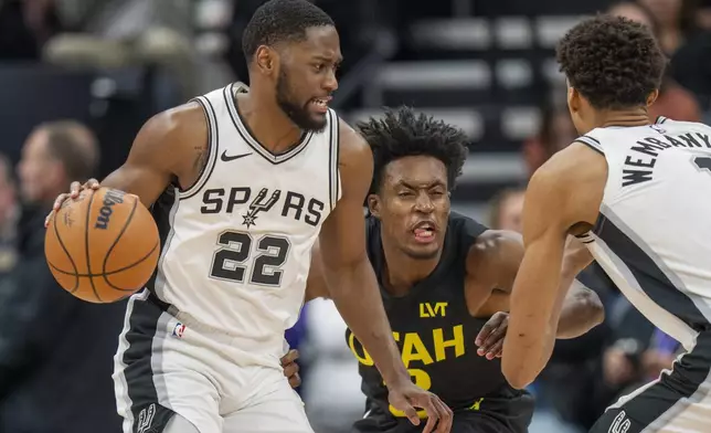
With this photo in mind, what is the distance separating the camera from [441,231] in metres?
11.2

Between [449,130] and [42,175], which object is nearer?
[449,130]

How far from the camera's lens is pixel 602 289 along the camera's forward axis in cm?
1620

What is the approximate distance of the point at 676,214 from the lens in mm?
8937

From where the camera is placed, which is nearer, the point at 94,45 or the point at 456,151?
the point at 456,151

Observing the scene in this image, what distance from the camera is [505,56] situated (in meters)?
21.5

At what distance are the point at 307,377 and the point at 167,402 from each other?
346 inches

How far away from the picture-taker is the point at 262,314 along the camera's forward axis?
1031 centimetres

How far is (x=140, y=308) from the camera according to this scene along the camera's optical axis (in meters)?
10.5

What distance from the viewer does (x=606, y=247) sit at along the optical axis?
30.4ft

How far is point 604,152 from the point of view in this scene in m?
9.08

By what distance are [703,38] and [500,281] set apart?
295 inches

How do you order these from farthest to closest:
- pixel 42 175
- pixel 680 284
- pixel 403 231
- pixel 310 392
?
pixel 310 392 > pixel 42 175 > pixel 403 231 > pixel 680 284

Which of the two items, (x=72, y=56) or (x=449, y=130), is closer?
(x=449, y=130)

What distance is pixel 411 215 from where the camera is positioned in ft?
36.5

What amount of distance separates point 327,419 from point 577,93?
31.5ft

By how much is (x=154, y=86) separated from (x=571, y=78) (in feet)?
33.8

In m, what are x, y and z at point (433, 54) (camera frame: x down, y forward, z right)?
(-1.40, 22.78, 0.67)

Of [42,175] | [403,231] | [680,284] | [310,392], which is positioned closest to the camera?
[680,284]

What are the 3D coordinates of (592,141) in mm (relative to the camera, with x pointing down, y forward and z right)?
(-259, 9172, 824)

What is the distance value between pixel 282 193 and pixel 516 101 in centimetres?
1172

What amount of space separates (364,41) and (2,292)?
7101 millimetres

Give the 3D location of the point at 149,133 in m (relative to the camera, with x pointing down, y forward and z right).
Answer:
(-0.32, 10.02, -0.78)
